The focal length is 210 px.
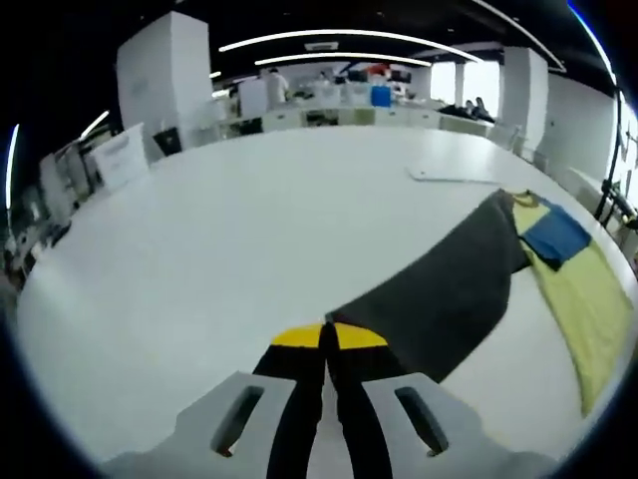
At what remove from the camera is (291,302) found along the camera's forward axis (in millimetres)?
178

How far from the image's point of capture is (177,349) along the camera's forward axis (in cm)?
13.3

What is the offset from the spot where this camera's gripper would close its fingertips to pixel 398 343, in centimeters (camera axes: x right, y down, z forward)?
(5.4, 2.7, 0.8)

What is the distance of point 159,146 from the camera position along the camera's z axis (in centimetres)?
148.2

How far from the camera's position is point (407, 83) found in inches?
158.94

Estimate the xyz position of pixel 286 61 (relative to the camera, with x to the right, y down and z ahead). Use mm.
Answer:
(-1196, -5189, 4655)

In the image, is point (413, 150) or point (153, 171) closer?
point (413, 150)

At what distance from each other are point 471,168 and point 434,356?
50.1cm

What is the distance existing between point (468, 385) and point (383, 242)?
6.79 inches

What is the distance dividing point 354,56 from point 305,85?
1.798 meters

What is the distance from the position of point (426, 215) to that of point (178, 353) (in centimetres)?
33.1

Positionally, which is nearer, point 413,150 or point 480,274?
point 480,274

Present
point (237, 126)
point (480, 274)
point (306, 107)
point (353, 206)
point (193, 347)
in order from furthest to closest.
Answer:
point (237, 126) > point (306, 107) > point (353, 206) > point (480, 274) > point (193, 347)

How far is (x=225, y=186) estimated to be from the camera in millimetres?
393

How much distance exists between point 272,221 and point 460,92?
21.472 feet

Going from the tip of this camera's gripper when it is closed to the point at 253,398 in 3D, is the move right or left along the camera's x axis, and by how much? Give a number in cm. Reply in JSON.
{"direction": "left", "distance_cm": 2.2}

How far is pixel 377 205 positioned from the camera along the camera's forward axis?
29.7 centimetres

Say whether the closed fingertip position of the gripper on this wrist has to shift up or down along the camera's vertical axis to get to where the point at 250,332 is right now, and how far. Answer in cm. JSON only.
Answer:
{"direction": "down", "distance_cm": 2.9}

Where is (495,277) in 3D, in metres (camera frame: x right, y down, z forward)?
(0.180, 0.045, 0.170)

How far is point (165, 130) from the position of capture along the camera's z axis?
1.619 metres

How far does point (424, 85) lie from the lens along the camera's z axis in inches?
179.61

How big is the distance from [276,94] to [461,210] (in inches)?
168.01

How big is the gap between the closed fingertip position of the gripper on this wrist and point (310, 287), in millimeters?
67

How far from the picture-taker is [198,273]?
20.7cm

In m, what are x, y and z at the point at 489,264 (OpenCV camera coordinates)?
(0.182, 0.032, 0.184)

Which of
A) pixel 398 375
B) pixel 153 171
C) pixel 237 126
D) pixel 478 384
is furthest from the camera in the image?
pixel 237 126

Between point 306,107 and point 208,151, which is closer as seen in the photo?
point 208,151
